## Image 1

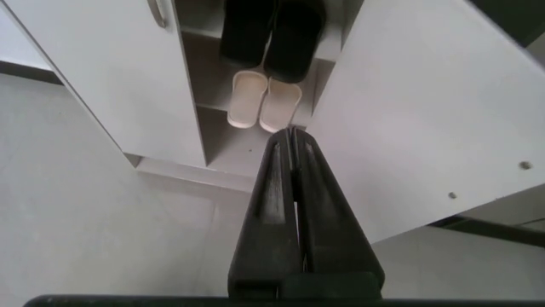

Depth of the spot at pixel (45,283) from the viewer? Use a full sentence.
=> The spot at pixel (45,283) sits 790 mm from the camera.
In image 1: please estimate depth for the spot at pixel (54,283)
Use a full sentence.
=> The spot at pixel (54,283) has a depth from the camera of 792 mm.
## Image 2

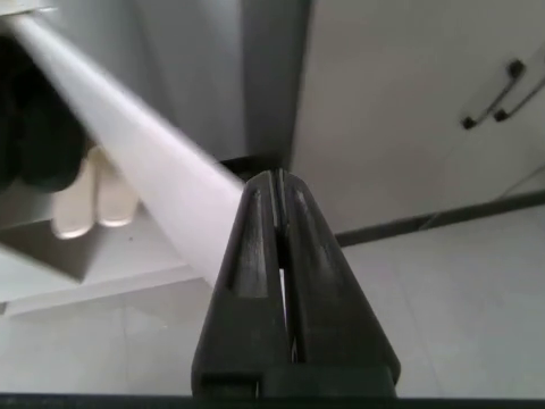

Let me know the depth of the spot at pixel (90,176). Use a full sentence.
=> The image puts the spot at pixel (90,176) at a depth of 676 mm.
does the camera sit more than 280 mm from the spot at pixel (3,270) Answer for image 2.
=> yes
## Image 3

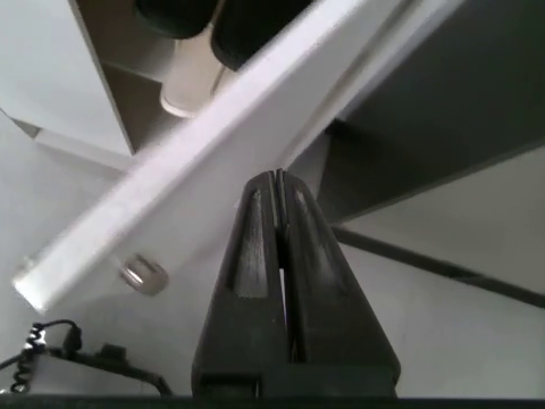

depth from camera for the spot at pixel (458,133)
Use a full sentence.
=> The range from the camera to the spot at pixel (458,133) is 505 mm.
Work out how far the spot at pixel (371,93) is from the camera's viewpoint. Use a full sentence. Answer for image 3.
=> The spot at pixel (371,93) has a depth from the camera of 864 mm.
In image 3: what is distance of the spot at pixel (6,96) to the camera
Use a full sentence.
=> The spot at pixel (6,96) sits 699 mm from the camera.
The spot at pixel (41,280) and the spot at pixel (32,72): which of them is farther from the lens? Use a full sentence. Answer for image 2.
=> Comparing the spot at pixel (41,280) with the spot at pixel (32,72), the object at greater depth is the spot at pixel (41,280).
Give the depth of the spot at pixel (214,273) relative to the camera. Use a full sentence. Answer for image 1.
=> The camera is separated from the spot at pixel (214,273) by 830 mm.
